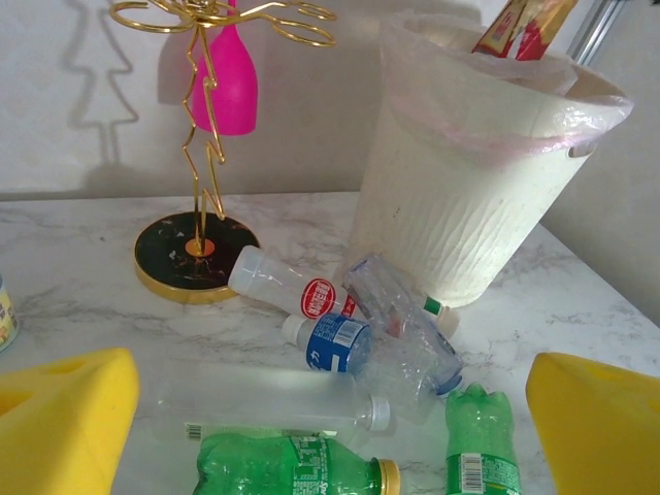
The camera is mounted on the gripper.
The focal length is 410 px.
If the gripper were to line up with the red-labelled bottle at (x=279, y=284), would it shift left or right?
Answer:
Left.
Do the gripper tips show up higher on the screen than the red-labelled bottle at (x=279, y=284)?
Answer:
No.
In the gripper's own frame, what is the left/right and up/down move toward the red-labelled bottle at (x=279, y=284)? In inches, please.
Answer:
Left 2.4 inches; down 7.2 inches.
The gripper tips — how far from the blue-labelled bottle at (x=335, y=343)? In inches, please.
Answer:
11.9 inches.
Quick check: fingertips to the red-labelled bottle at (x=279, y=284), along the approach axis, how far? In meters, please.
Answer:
0.298 meters.
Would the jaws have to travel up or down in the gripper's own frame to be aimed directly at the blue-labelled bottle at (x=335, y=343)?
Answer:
Down.
